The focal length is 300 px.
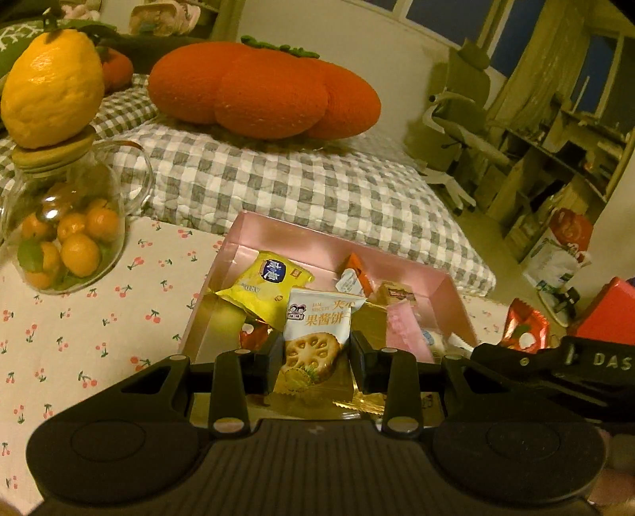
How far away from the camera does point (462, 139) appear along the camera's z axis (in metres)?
1.423

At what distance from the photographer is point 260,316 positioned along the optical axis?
0.740 feet

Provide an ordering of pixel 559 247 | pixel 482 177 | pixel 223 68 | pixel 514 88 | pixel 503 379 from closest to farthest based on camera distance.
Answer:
pixel 503 379 → pixel 223 68 → pixel 559 247 → pixel 514 88 → pixel 482 177

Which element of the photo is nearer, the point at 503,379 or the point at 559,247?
the point at 503,379

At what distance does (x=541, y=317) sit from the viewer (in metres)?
0.144

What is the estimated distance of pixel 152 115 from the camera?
467 mm

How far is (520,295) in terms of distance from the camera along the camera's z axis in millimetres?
1250

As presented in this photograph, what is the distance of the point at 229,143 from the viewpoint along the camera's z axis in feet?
1.106

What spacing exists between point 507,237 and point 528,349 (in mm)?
1994

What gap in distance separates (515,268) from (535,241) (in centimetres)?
23.8

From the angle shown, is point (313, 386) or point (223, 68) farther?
point (223, 68)

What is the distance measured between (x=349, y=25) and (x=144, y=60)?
167.1 cm

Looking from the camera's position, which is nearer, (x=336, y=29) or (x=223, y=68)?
(x=223, y=68)

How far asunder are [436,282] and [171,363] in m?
0.321

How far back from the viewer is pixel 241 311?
255mm

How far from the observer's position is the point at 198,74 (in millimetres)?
268

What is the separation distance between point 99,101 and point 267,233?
0.215m

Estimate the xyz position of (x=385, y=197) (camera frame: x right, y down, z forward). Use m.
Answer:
(0.094, -0.096, 0.377)

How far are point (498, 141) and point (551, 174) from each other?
1.794 ft

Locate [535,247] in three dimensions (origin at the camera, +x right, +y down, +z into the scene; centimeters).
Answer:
(129.5, -13.2, 137.6)

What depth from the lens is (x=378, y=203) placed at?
0.365 m

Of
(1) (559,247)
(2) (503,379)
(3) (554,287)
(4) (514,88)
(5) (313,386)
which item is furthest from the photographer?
(4) (514,88)

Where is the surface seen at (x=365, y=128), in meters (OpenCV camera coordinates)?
(0.073, -0.204, 0.388)
